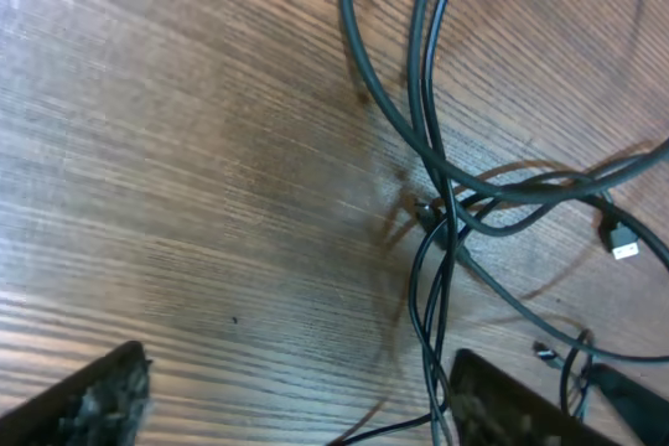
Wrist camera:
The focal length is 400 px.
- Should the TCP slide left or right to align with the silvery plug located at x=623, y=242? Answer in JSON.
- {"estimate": "right"}
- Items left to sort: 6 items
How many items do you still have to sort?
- I have 6 items left to sort.
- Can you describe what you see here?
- Several dark cables lie tangled on a brown wood-grain surface, with a few connectors among them and my blurry gripper fingers at the bottom edge.
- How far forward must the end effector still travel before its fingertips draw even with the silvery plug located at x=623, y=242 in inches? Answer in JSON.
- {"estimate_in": 5.0}
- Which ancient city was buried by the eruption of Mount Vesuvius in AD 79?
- Pompeii was buried by that eruption.
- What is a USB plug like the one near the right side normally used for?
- It is used to connect a device for power or data.
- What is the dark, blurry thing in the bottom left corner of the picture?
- It looks like one of my gripper's fingers.
